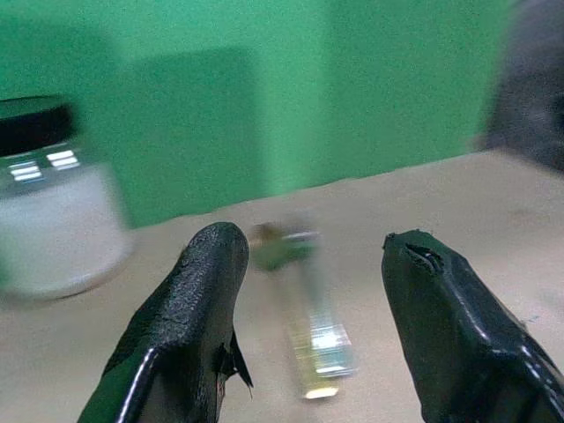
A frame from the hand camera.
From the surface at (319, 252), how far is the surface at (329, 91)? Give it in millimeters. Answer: Approximately 184 millimeters.
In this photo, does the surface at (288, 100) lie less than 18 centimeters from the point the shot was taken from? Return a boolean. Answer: false
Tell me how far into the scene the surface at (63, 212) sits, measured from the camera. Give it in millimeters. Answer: Around 278 millimeters.
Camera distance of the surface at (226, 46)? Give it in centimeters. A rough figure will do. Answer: Somewhere near 35 centimeters.
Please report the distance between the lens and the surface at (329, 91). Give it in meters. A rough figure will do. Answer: It's about 0.40 meters away.
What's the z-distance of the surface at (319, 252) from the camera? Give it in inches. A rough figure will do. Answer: I'd estimate 14 inches.
